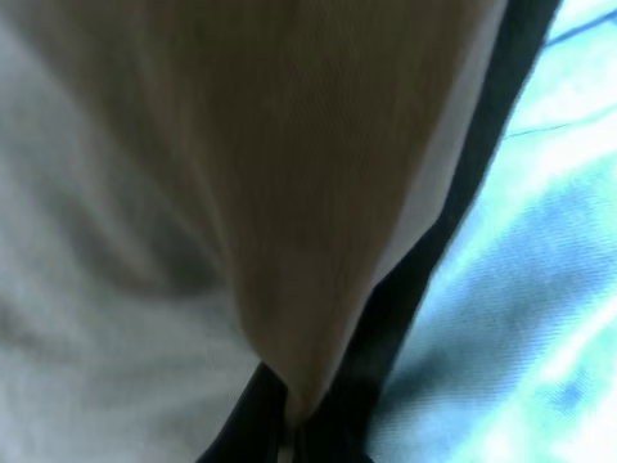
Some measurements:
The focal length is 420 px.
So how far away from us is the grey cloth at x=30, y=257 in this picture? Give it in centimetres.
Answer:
about 10.3 cm
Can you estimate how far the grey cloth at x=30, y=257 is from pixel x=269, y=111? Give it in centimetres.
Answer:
about 7.2 cm
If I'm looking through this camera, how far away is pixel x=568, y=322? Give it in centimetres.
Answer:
about 9.1 cm
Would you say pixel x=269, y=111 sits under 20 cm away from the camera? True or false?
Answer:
true
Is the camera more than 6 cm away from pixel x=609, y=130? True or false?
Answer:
true
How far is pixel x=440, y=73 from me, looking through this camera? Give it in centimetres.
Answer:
about 8.2 cm
